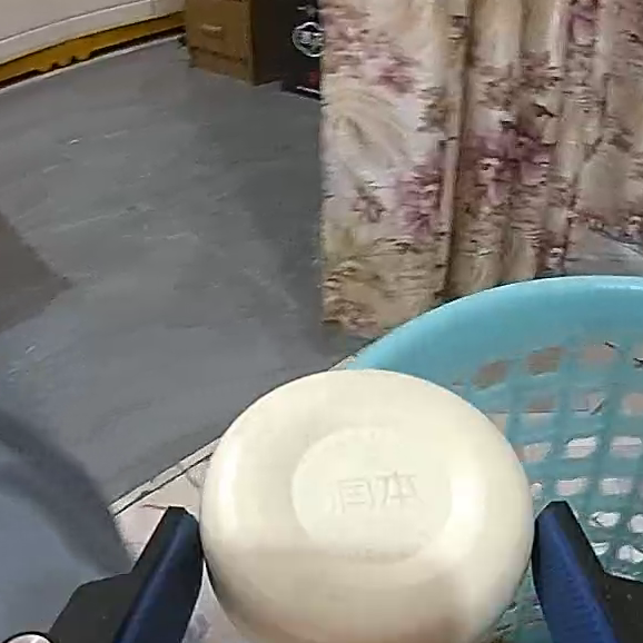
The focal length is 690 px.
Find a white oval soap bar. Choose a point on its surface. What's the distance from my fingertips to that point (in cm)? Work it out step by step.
Where the fingertips would meet: pixel (362, 529), depth ~ 13.1 cm
White oval soap bar: pixel (367, 522), depth ~ 10.8 cm
Forward = object depth - fingertip depth = 10.8 - 13.1 = -2.3 cm
Right of the fingertips ~ 0.1 cm
Down from the fingertips ~ -0.7 cm
Distance = sqrt(forward**2 + right**2 + down**2) = sqrt((-2.3)**2 + 0.1**2 + (-0.7)**2) = 2.4 cm
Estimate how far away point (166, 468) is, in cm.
83.0
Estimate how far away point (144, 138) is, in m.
1.649
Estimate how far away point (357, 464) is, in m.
0.115
